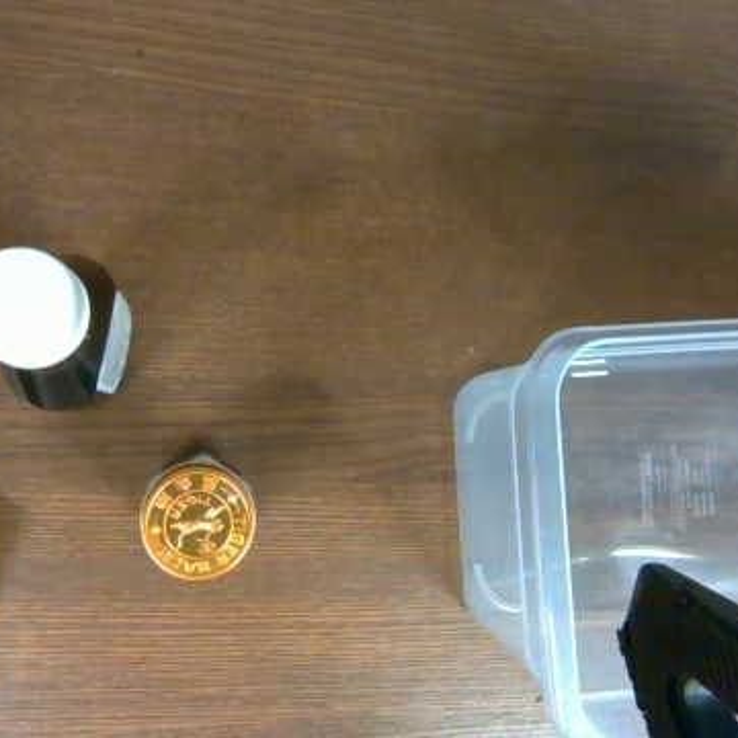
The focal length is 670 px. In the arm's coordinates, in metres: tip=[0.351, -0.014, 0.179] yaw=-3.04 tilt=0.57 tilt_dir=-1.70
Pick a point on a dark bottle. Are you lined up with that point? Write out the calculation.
Dark bottle: at (44, 306)
Spot straight below the gripper: (248, 506)
Gap right in the picture ~ -0.057 m
Gap up in the picture ~ 0.056 m
Picture right, in the arm's axes = (cos(yaw), sin(yaw)) = (cos(-3.04), sin(-3.04)) = (-0.995, -0.101)
Picture up, in the arm's axes = (-sin(yaw), cos(yaw)) = (0.101, -0.995)
Move = gap right * picture right + gap up * picture up = -0.057 * (-0.995, -0.101) + 0.056 * (0.101, -0.995) = (0.062, -0.050) m
Goal = tip + move = (0.351, -0.014) + (0.062, -0.050) = (0.413, -0.064) m
Distance to move = sqrt(0.062**2 + (-0.050)**2) = 0.080 m
Lined up (within 0.02 m)? 0.080 >= 0.02, so no
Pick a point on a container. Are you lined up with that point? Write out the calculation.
Container: at (675, 447)
Spot straight below the gripper: (248, 506)
Gap right in the picture ~ 0.207 m
Gap up in the picture ~ 0.020 m
Picture right, in the arm's axes = (cos(yaw), sin(yaw)) = (cos(-3.04), sin(-3.04)) = (-0.995, -0.101)
Picture up, in the arm's axes = (-sin(yaw), cos(yaw)) = (0.101, -0.995)
Move = gap right * picture right + gap up * picture up = 0.207 * (-0.995, -0.101) + 0.020 * (0.101, -0.995) = (-0.204, -0.041) m
Goal = tip + move = (0.351, -0.014) + (-0.204, -0.041) = (0.147, -0.055) m
Distance to move = sqrt((-0.204)**2 + (-0.041)**2) = 0.208 m
Lined up (within 0.02 m)? 0.208 >= 0.02, so no
